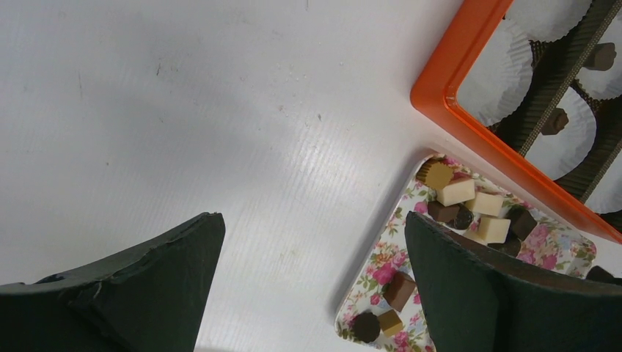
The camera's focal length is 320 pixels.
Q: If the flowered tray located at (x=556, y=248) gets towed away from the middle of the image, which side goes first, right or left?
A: right
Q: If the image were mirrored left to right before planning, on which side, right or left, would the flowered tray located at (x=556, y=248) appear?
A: left
